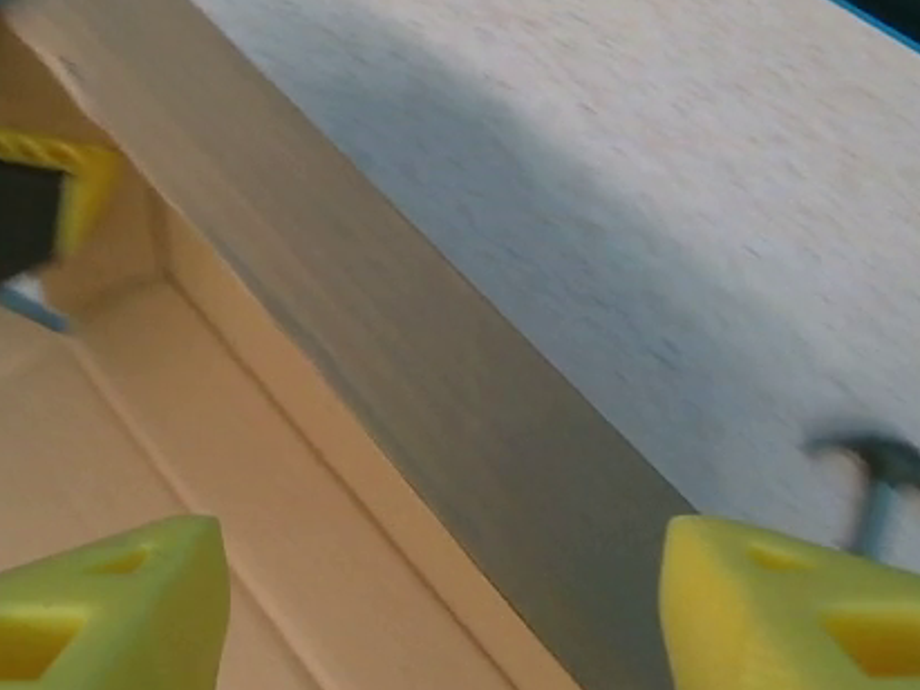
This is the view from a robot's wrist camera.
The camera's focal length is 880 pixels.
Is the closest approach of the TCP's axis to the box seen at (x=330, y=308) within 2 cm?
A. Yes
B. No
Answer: B
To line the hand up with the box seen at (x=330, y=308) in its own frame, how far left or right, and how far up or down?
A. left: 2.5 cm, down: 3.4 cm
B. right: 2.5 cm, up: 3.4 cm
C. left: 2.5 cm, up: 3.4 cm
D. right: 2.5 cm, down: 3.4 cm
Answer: A
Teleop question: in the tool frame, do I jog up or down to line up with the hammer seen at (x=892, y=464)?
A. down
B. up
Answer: A
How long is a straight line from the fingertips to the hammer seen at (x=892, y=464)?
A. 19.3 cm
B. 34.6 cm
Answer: B
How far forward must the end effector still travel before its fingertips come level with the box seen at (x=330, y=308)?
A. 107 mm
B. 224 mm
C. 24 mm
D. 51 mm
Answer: A
